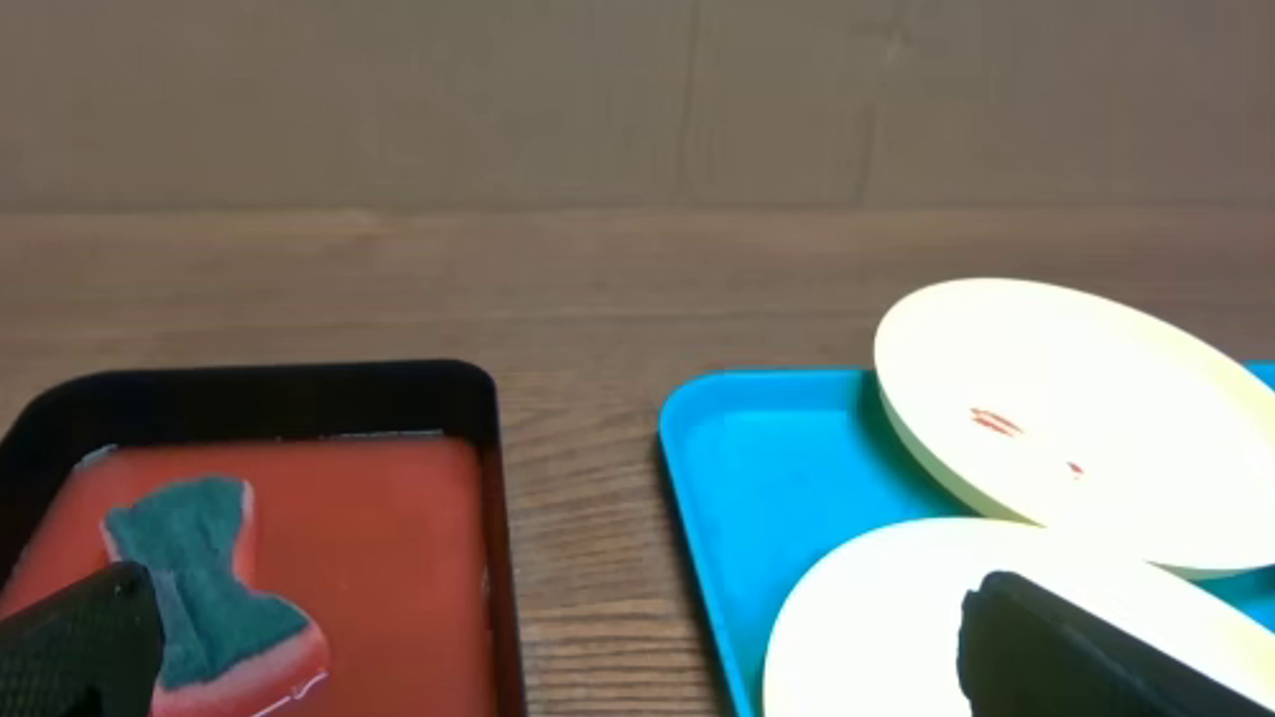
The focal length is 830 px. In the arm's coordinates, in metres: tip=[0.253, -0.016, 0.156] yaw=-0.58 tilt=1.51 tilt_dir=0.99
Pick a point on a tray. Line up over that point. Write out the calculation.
Tray: at (796, 475)
Spot straight below the gripper: below the picture
Gap right in the picture ≈ 0.111 m
Gap up in the picture ≈ 0.217 m
Picture right, in the arm's axes = (cos(yaw), sin(yaw)) = (cos(-0.58), sin(-0.58)) = (0.836, -0.548)
Picture up, in the arm's axes = (-sin(yaw), cos(yaw)) = (0.548, 0.836)
Move = gap right · picture right + gap up · picture up = 0.111 · (0.836, -0.548) + 0.217 · (0.548, 0.836) = (0.212, 0.121) m
Target = tip + move = (0.253, -0.016) + (0.212, 0.121) = (0.465, 0.105) m
Length of the move = √(0.212² + 0.121²) = 0.244 m
Lined up to begin with (within 0.02 m)? 0.244 ≥ 0.02, so no
